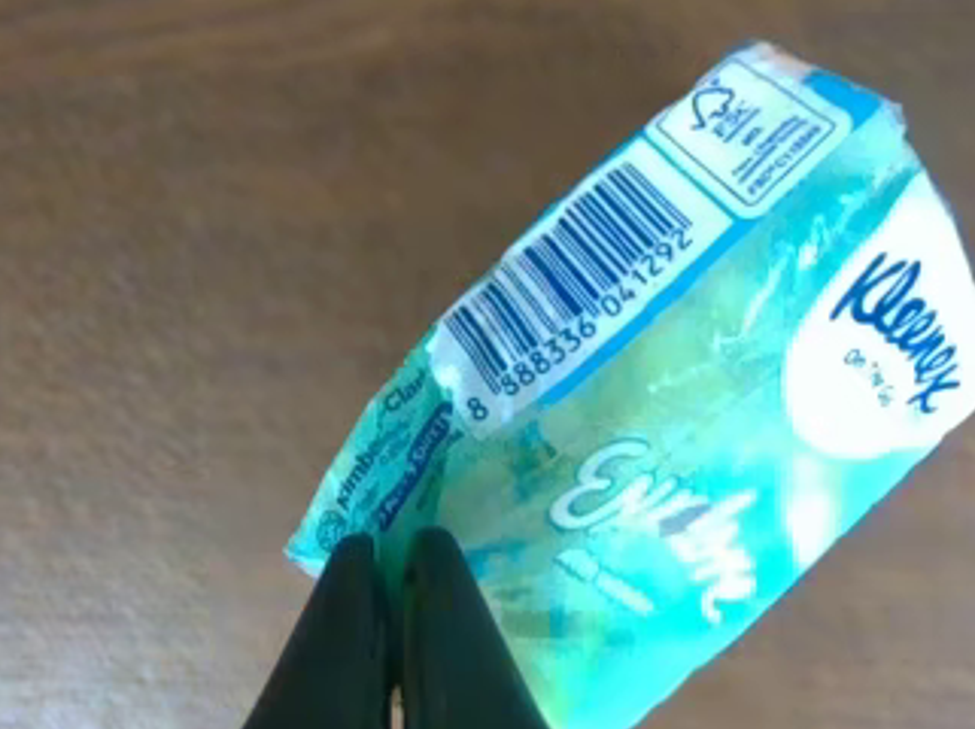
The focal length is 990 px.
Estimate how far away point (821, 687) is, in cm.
13.3
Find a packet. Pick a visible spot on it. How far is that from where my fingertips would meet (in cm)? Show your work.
Where the fingertips would meet: at (397, 584), depth: about 9.5 cm
Packet: at (678, 390), depth: about 9.4 cm
Ahead = object depth - fingertip depth = 9.4 - 9.5 = -0.1 cm
Right of the fingertips: about 2.7 cm
Down from the fingertips: about -1.9 cm
Straight-line distance = sqrt(ahead^2 + right^2 + down^2) = sqrt((-0.1)^2 + 2.7^2 + (-1.9)^2) = 3.3 cm
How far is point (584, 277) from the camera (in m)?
0.096
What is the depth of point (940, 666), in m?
0.129
